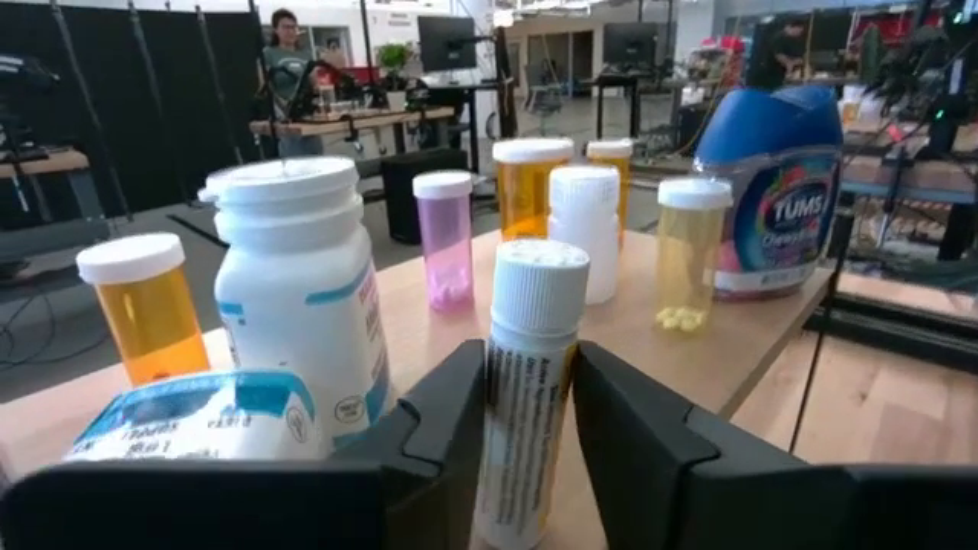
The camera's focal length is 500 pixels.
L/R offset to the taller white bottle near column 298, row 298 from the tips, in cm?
Left by 6.1 centimetres
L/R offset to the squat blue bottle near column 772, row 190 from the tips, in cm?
Right by 10.8 centimetres
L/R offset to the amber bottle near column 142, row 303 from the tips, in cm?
Left by 11.4 centimetres
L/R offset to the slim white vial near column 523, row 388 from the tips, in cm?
Left by 0.4 centimetres
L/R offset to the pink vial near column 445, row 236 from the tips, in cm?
Left by 3.2 centimetres
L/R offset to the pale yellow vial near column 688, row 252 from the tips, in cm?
Right by 6.7 centimetres
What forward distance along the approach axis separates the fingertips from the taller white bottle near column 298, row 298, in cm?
2.3 centimetres
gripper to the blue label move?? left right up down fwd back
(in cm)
Left by 7.3 centimetres, down by 0.8 centimetres, back by 1.0 centimetres
